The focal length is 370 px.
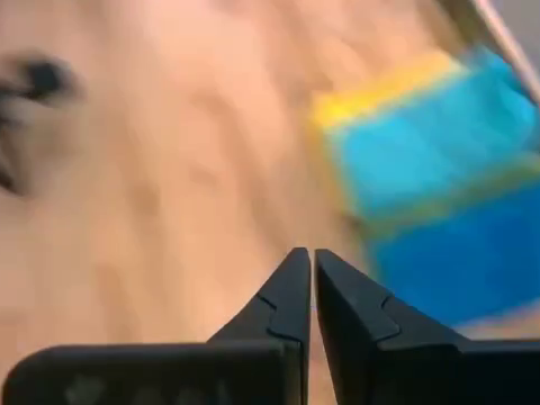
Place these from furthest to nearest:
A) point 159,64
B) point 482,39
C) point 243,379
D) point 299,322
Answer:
1. point 159,64
2. point 482,39
3. point 299,322
4. point 243,379

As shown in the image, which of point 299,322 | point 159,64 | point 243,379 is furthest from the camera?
point 159,64

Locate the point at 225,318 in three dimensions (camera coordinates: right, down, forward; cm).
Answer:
(-3.8, 10.1, 32.0)

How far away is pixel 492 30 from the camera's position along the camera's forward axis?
0.322 metres

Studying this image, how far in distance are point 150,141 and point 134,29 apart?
5.07 inches

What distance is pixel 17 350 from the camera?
34.9 cm

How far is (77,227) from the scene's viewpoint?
0.361 metres

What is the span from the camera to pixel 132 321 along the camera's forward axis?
334 mm

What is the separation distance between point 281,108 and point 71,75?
232 mm

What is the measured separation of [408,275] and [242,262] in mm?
141

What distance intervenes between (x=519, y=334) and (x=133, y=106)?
399 millimetres

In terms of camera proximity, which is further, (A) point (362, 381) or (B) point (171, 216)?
(B) point (171, 216)

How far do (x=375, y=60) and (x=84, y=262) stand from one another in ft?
1.094

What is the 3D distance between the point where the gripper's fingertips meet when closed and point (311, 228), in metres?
0.212

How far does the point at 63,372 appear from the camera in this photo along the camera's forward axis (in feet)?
0.114

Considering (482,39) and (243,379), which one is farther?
(482,39)

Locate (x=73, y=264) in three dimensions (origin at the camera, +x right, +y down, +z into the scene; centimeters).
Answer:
(-18.6, 5.9, 35.5)

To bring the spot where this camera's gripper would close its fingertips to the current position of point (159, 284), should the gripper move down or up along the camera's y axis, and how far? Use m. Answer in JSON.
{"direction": "down", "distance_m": 0.055}

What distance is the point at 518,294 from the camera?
27.2 cm

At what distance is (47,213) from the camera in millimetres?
370

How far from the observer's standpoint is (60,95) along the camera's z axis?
34.8 centimetres

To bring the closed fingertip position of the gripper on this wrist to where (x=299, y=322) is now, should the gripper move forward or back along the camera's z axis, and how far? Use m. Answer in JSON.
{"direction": "back", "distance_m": 0.045}

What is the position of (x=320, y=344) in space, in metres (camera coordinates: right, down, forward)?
(0.042, 0.118, 0.302)

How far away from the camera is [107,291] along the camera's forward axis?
1.127 ft

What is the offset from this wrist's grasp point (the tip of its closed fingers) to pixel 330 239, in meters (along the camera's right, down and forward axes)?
(0.037, 0.013, 0.207)

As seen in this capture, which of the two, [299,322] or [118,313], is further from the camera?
[118,313]

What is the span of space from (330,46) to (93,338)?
13.75 inches
